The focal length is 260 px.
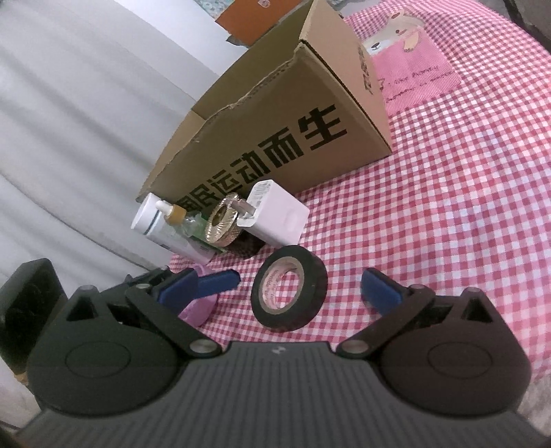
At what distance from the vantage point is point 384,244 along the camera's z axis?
0.160 meters

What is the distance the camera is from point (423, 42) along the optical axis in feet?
0.751

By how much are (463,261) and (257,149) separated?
174 millimetres

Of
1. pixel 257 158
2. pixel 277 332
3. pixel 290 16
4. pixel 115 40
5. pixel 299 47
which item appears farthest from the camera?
pixel 115 40

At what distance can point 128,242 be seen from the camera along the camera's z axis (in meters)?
1.115

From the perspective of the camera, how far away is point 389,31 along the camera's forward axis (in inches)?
11.66

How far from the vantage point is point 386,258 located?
15.4 cm

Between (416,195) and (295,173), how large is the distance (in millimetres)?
110

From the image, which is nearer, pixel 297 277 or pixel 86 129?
pixel 297 277

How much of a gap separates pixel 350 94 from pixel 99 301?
17.9cm

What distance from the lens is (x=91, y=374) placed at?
3.7 cm

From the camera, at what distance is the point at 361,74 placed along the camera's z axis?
200 mm

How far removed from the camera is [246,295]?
0.771 feet

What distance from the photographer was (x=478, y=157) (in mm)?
132

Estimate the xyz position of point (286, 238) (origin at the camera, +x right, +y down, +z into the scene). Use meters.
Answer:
(0.004, 0.022, 0.214)

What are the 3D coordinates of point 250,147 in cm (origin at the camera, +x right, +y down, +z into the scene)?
(-2.6, -5.5, 20.9)

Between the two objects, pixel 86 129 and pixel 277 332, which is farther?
pixel 86 129

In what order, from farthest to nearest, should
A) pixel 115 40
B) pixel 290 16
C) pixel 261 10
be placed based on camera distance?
pixel 115 40, pixel 261 10, pixel 290 16

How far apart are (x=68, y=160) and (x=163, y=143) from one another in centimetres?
57.6

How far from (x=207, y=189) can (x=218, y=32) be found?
6.095 ft

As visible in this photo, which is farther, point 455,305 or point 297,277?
point 297,277

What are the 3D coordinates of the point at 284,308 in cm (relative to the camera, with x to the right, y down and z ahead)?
(0.3, 7.0, 17.7)

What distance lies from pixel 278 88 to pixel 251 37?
1.158 m
